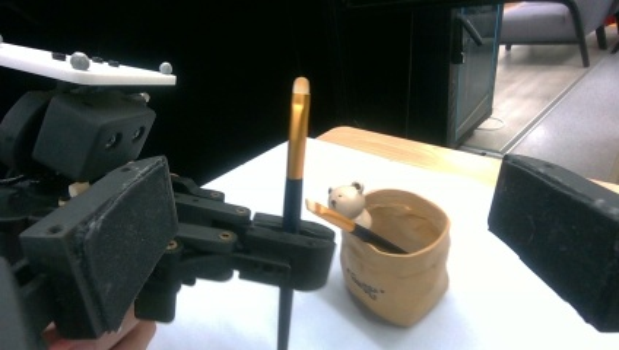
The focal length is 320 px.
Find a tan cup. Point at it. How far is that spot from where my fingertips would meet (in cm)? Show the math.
Where the fingertips would meet: pixel (334, 193), depth: about 11.2 cm
Tan cup: pixel (396, 282), depth: about 21.0 cm
Forward = object depth - fingertip depth = 21.0 - 11.2 = 9.8 cm
Right of the fingertips: about 4.9 cm
Down from the fingertips: about 6.5 cm
Distance = sqrt(forward^2 + right^2 + down^2) = sqrt(9.8^2 + 4.9^2 + 6.5^2) = 12.7 cm
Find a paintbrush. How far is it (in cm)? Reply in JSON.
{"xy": [327, 215], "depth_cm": 18.5}
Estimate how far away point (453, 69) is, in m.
1.381
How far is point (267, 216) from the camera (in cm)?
15.9
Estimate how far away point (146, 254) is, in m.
0.075
